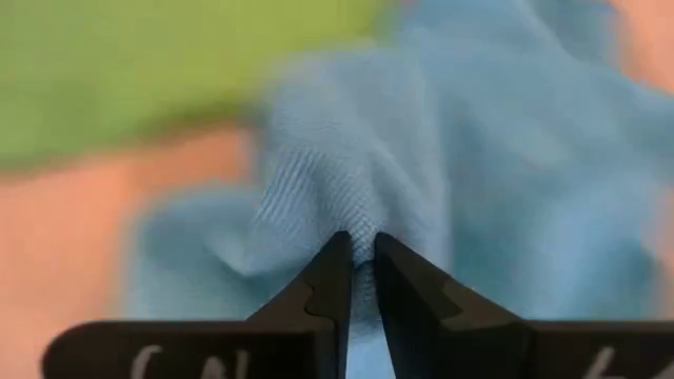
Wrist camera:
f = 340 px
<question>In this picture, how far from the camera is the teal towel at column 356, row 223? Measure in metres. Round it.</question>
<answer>It's roughly 0.11 metres from the lens.</answer>
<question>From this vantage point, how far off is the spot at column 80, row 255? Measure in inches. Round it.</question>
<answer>Roughly 7 inches.</answer>
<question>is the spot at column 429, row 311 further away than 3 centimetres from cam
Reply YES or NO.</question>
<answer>YES</answer>
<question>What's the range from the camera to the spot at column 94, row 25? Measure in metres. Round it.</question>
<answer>It's 0.18 metres away.</answer>
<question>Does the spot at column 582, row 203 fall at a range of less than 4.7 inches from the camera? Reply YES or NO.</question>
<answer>NO</answer>
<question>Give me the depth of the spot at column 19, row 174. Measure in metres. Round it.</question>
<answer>0.17 metres from the camera.</answer>
